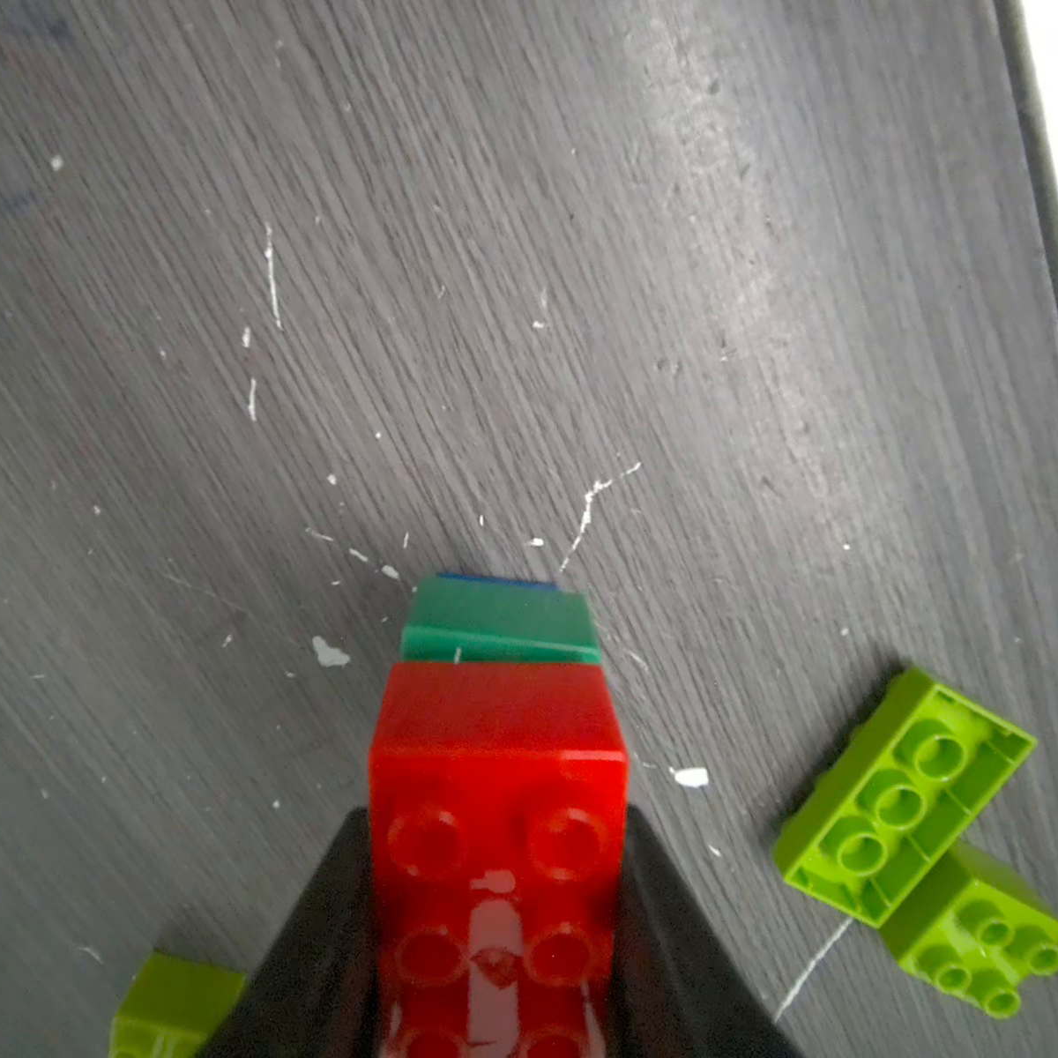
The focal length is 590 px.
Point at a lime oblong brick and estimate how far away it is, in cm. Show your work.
Pixel: (935, 755)
Opposite edges: (822, 899), (973, 702)
Apparent span = √((973 − 822)² + (899 − 702)²) = 248 px
Actual span ≈ 6.4 cm
Distance = focal length × actual span / apparent span = 590 × 6.4 / 248 = 15.2 cm
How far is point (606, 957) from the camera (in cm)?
7.2
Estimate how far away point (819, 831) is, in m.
0.156
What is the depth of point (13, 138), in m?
0.131
